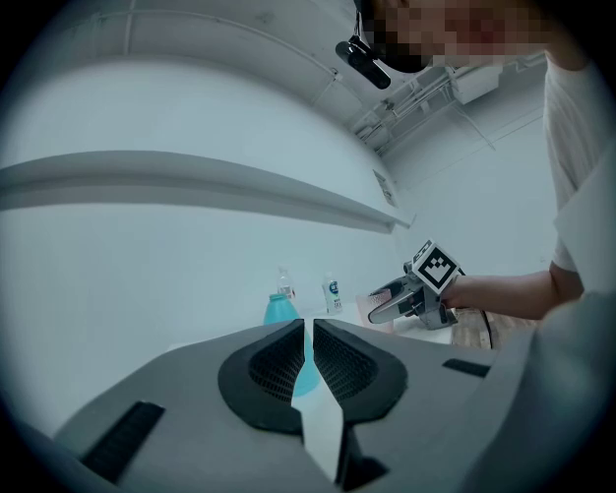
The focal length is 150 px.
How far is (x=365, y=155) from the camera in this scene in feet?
6.259

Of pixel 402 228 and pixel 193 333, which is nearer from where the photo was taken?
pixel 193 333

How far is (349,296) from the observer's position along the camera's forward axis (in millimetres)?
1016

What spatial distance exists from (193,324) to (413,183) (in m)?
3.057

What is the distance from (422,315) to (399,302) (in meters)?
0.066

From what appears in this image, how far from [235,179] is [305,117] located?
1179 mm

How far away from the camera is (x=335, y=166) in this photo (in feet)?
3.893

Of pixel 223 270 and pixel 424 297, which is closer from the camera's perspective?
pixel 424 297

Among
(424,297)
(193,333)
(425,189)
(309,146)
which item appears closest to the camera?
(424,297)

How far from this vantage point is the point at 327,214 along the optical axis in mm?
1139

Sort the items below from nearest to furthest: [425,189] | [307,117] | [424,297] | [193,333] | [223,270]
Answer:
1. [424,297]
2. [193,333]
3. [223,270]
4. [307,117]
5. [425,189]

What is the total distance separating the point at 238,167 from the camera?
25.18 inches

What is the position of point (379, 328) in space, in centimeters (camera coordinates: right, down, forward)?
(14.2, 16.3, 25.7)

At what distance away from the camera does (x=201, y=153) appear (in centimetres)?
51.5

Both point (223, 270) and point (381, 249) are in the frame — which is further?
point (381, 249)

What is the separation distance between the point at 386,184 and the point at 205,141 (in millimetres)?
2294

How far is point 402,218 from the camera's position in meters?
1.931

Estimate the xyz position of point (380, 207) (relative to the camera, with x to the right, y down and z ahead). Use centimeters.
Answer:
(78.4, -43.0, 149.5)

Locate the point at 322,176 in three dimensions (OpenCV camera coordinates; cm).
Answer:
(10.2, -50.3, 100.9)

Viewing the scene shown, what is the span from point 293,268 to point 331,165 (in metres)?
0.907

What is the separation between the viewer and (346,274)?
1.068 m

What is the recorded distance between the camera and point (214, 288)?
1.801 feet

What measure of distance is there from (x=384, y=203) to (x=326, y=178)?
96.9 centimetres
